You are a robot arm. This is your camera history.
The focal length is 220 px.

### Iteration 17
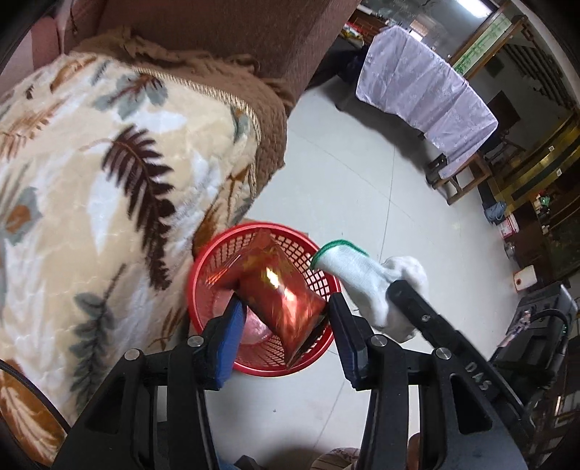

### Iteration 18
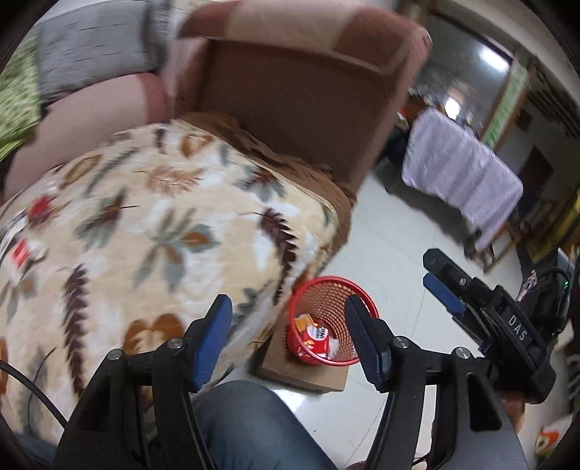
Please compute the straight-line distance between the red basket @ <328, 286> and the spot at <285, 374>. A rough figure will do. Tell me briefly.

Roughly 25 centimetres in a straight line.

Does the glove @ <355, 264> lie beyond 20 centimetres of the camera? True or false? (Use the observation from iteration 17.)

false

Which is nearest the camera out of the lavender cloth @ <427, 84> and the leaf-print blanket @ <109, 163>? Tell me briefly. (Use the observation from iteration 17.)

Looks like the leaf-print blanket.

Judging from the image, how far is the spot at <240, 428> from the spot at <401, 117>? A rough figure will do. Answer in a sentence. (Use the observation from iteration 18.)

The distance is about 246 centimetres.

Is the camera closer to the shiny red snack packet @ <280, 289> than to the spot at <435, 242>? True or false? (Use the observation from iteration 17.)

true

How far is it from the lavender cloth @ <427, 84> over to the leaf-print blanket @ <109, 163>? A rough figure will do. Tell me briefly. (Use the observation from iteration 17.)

154 centimetres

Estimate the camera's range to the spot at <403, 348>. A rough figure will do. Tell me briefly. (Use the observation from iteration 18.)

Estimated at 7 centimetres.

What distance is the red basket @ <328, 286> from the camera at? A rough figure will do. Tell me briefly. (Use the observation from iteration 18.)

Roughly 51 centimetres.

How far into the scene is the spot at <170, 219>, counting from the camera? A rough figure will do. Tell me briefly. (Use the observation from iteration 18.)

Somewhere near 36 centimetres.

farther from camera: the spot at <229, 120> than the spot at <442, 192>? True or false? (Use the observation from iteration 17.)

false

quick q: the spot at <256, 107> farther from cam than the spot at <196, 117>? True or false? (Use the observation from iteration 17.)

true

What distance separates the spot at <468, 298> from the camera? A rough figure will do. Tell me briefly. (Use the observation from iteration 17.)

Depth: 104 centimetres.

